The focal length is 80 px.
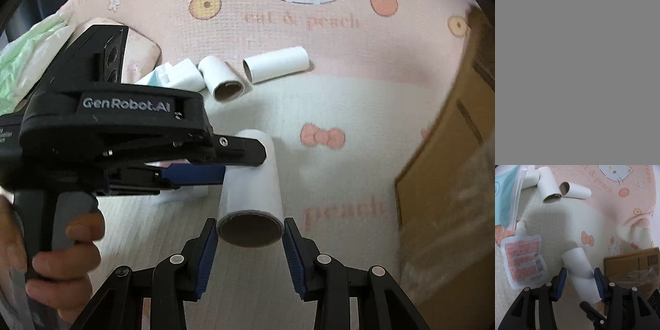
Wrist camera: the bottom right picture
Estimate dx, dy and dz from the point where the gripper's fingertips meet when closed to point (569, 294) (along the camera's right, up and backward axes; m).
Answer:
(-0.026, -0.058, -0.010)

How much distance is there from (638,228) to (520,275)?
59.5 centimetres

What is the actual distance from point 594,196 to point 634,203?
290mm

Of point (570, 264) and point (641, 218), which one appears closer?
point (570, 264)

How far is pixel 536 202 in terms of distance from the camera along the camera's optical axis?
0.395ft

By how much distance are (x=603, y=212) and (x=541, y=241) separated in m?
0.313

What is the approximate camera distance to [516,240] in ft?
0.285

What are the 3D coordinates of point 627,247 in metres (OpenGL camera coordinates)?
(0.338, 0.002, -0.445)

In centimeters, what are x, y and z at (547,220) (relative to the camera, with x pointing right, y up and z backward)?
(-5.8, 5.2, -13.7)

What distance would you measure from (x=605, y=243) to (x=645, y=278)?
19.5 cm

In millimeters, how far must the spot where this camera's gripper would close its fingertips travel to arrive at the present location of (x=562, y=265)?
39

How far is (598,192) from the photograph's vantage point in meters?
0.248

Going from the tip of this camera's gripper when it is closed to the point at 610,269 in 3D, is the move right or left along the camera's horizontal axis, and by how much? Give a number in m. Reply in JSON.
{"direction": "right", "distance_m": 0.100}

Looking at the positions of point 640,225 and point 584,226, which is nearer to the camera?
point 584,226

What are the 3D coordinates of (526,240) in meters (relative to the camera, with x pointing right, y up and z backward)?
(-0.078, 0.012, -0.100)

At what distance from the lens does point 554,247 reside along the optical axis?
0.460ft

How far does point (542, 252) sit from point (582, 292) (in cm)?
9.1

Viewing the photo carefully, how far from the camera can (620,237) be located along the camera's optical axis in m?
0.438

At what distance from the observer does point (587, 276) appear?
11.7 cm

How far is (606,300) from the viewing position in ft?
0.200

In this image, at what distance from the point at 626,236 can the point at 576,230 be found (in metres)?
0.430

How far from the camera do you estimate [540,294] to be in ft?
0.191

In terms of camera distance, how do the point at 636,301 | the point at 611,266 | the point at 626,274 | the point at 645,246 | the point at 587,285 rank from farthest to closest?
the point at 645,246 > the point at 611,266 > the point at 626,274 > the point at 587,285 > the point at 636,301

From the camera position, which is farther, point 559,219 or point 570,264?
point 559,219

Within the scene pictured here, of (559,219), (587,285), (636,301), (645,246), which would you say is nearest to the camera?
(636,301)

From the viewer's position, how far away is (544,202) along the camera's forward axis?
0.428 feet

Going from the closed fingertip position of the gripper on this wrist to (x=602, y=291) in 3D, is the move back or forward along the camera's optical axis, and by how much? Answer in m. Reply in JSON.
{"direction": "back", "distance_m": 0.058}
